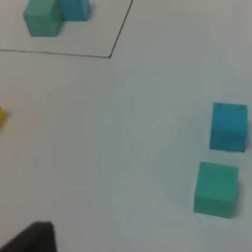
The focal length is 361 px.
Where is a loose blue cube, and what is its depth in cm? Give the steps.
Position in the image: (229, 125)
Opposite edges: (227, 151), (231, 104)
Apparent size = sqrt((231 - 227)^2 + (151 - 104)^2) = 47 px
True size ≈ 5.6 cm
Depth = focal length * true size / apparent size = 361 * 5.6 / 47 = 43.0 cm
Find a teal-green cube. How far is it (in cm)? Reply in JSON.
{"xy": [216, 189], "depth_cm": 35.9}
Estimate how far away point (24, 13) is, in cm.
55.3
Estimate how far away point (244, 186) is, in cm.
40.3
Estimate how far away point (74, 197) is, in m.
0.40
